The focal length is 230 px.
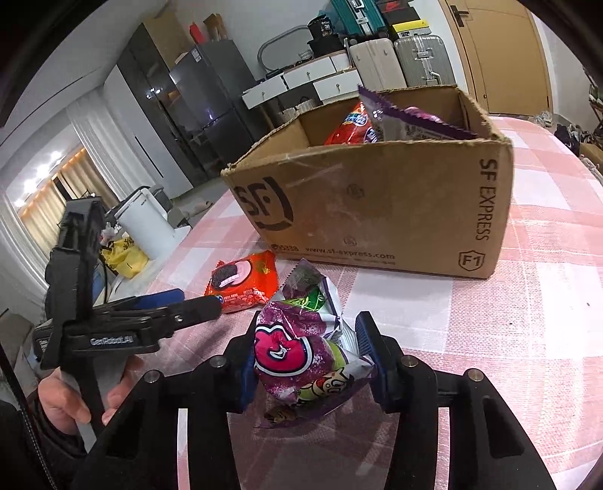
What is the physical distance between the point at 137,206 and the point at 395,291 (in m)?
0.752

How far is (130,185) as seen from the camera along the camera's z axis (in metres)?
2.331

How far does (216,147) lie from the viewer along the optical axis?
1.984 metres

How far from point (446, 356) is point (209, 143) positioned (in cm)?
250.7

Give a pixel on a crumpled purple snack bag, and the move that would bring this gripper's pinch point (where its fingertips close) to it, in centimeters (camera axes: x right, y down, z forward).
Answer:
(301, 354), offset (-0.5, -0.1, -4.6)

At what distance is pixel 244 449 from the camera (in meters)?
0.110

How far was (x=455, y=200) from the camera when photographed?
0.094 meters

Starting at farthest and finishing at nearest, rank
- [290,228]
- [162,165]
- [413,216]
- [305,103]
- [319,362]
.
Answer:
[162,165] > [305,103] > [290,228] > [413,216] > [319,362]

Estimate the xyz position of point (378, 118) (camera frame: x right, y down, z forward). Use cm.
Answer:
(3.8, -8.3, 11.2)

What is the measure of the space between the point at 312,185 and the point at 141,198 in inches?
28.33

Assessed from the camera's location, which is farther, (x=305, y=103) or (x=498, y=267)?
(x=305, y=103)

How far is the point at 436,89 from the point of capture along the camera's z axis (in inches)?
5.86

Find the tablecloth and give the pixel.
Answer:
[490,339]

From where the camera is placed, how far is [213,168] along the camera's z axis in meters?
2.253

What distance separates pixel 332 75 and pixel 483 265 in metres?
1.847

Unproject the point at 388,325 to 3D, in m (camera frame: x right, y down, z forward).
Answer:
(0.047, 0.039, 0.134)

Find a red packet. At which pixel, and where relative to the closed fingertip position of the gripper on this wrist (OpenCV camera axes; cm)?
(347, 130), offset (3.0, -15.3, 5.2)

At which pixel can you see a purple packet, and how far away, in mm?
(410,124), 95 mm

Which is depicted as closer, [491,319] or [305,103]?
[491,319]

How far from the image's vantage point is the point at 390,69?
1155 millimetres

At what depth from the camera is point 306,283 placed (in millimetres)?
117
